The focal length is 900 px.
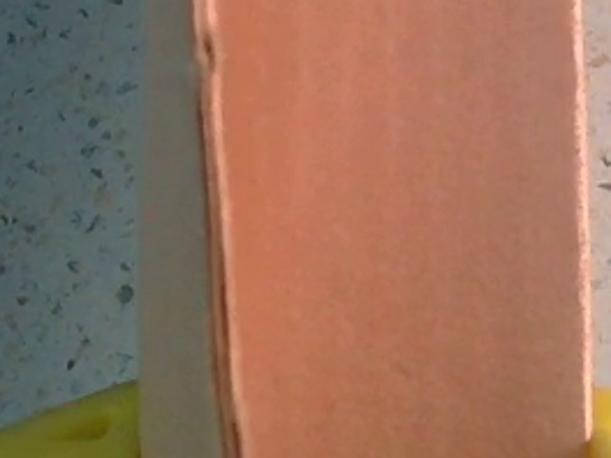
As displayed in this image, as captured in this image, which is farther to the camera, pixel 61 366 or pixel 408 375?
pixel 61 366

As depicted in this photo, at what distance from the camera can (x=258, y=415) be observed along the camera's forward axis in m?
0.071

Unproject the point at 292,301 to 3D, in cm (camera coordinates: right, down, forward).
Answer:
(-0.1, 0.5, 7.1)

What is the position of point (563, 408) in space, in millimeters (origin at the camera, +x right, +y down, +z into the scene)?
(21, 15, 76)

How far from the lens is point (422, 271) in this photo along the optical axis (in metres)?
0.073

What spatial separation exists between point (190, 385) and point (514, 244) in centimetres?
2.9

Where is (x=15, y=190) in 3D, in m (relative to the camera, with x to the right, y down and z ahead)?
(-0.060, -0.008, 0.190)

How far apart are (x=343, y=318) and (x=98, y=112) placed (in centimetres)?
13.0

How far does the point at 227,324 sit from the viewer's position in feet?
0.231

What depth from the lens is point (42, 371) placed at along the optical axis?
18.8 cm

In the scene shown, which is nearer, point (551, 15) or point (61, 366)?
point (551, 15)

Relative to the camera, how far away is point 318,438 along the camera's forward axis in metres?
0.072

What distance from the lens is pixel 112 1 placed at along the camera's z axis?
0.190 meters

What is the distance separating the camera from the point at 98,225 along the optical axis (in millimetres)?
188

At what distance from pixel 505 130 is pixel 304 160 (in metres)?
0.018

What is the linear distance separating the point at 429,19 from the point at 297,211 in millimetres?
20

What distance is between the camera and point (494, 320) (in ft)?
0.245

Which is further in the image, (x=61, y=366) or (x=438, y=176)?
(x=61, y=366)

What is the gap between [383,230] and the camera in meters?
0.073

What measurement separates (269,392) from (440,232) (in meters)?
0.018
